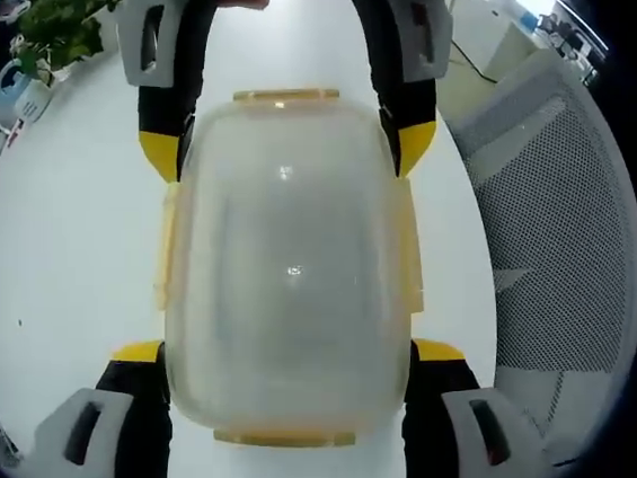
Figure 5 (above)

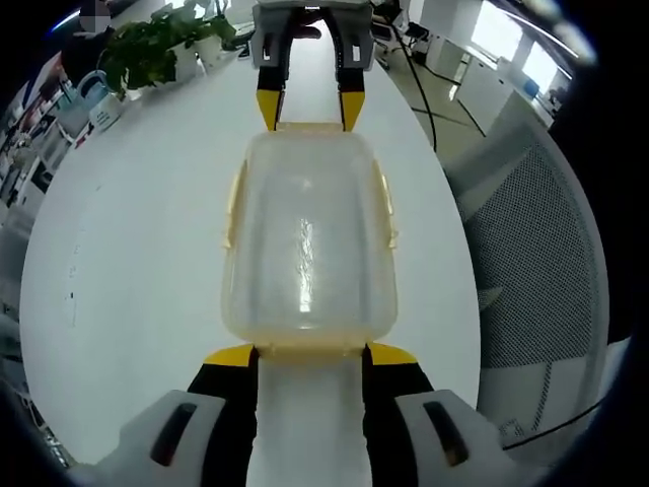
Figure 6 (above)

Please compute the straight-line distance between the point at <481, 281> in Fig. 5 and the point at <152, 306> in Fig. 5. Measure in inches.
11.0 inches
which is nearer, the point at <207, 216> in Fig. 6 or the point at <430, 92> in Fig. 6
the point at <207, 216> in Fig. 6
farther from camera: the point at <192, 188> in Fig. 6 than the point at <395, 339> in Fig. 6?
yep
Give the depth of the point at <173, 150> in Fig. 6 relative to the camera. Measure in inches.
10.6 inches
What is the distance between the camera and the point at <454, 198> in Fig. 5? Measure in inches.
7.6 inches
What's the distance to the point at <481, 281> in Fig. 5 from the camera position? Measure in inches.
6.9 inches
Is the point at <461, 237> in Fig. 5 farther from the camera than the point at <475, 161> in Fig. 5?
nope
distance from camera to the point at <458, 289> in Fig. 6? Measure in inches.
7.9 inches
